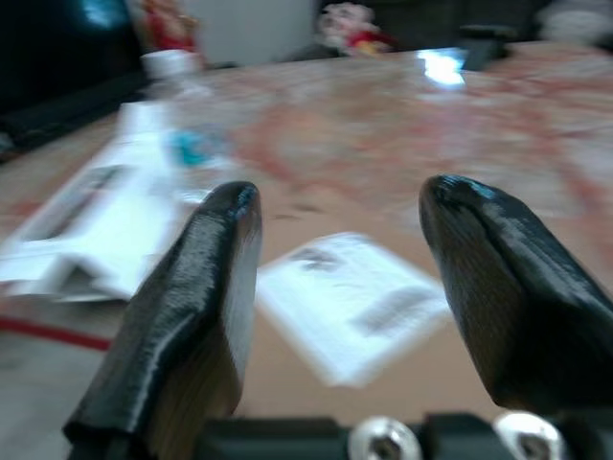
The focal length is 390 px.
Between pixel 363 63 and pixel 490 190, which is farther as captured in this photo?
pixel 363 63

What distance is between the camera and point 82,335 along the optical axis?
10.34 inches

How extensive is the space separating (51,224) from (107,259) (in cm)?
7.9

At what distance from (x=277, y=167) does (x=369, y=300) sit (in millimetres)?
247

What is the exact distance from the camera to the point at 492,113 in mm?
494

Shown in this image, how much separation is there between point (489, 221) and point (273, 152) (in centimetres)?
42.7

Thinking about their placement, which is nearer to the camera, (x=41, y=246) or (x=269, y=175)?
(x=41, y=246)

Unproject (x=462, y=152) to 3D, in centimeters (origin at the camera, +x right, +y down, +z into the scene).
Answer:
(16.8, -7.4, 40.7)

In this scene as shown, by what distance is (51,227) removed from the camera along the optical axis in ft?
1.05

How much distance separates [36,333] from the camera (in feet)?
0.90

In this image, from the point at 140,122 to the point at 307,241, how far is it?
34.1 centimetres

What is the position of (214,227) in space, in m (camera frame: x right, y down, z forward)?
(-0.015, 0.001, 0.068)

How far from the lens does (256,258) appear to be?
3.39 inches

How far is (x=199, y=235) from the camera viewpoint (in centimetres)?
6.6

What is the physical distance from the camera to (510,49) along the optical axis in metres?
0.75

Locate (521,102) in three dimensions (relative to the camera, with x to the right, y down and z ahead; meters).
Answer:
(0.292, -0.162, 0.516)

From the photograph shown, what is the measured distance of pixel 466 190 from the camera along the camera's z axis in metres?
0.08

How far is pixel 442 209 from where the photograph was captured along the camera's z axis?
84 millimetres

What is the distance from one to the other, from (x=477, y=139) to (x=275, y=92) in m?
0.46

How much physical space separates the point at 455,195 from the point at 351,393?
0.13 metres

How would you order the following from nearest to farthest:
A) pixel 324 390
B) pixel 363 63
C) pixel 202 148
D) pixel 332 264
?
1. pixel 324 390
2. pixel 332 264
3. pixel 202 148
4. pixel 363 63

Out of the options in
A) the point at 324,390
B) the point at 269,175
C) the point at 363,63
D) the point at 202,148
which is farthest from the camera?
the point at 363,63

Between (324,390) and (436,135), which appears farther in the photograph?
(436,135)
